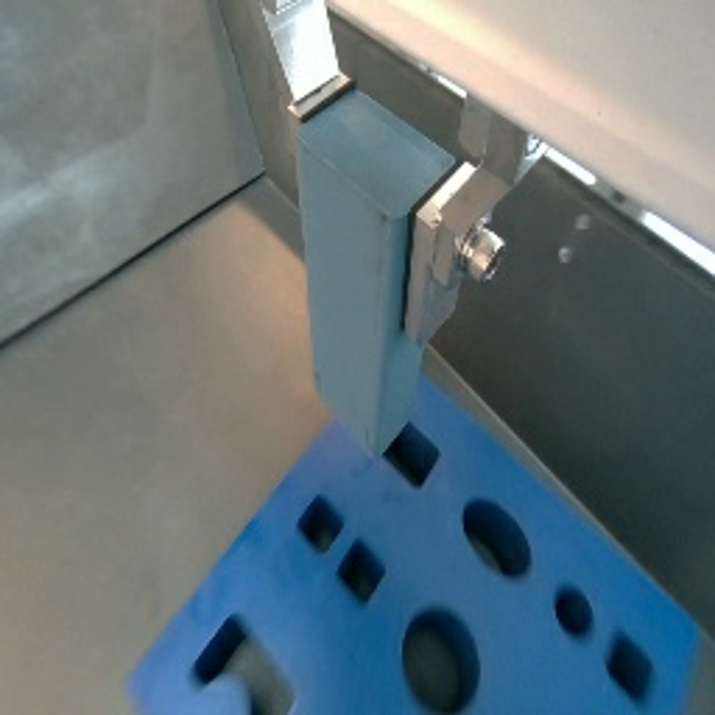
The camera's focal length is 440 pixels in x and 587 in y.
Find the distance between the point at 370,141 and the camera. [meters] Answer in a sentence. The camera is separated from the point at 370,141 by 0.118 m.
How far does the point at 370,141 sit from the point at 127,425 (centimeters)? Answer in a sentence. A string stretched from the point at 127,425 to the point at 370,141 would measure 30.4 cm.
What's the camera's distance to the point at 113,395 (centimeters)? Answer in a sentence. Seen from the camera, the point at 113,395 lies at a depth of 35.8 cm.
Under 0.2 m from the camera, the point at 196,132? no
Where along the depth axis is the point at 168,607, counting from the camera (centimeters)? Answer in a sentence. From the viewpoint of this photo, the point at 168,607 is 28.6 cm away.
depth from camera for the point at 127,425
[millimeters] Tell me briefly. The point at 127,425 is at a depth of 345 mm.
